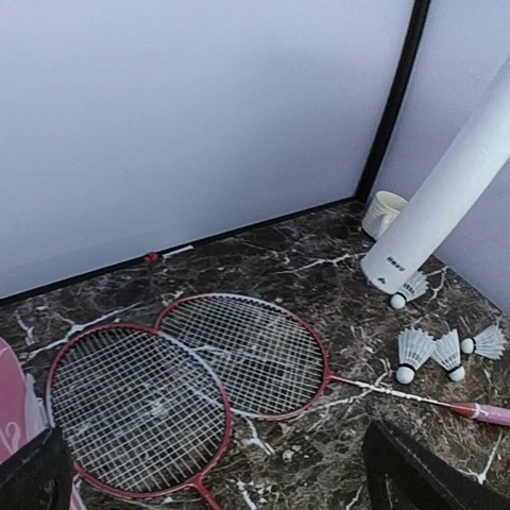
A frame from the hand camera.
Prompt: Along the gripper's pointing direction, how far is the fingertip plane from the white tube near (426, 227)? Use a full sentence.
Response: To be level with the white tube near (426, 227), the gripper must still advance 29.3 cm.

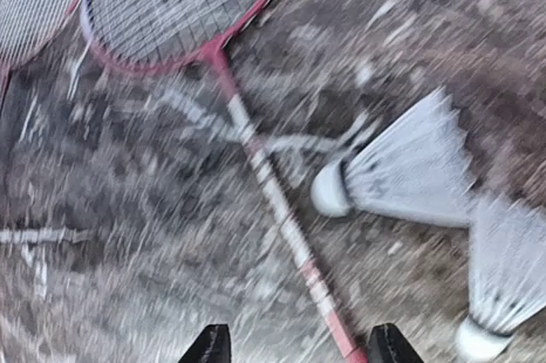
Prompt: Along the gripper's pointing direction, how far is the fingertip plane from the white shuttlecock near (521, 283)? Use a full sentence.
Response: To be level with the white shuttlecock near (521, 283), the gripper must still advance 5.7 cm.

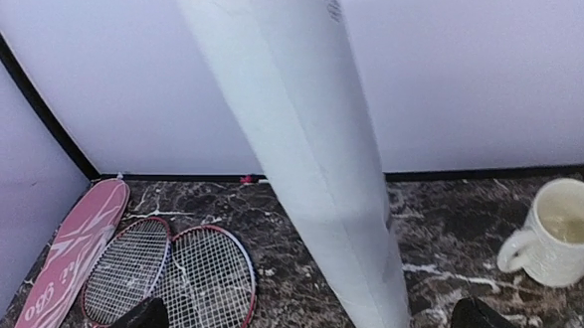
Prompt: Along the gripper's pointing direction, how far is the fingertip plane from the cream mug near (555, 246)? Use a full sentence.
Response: To be level with the cream mug near (555, 246), the gripper must still advance 14.0 cm.

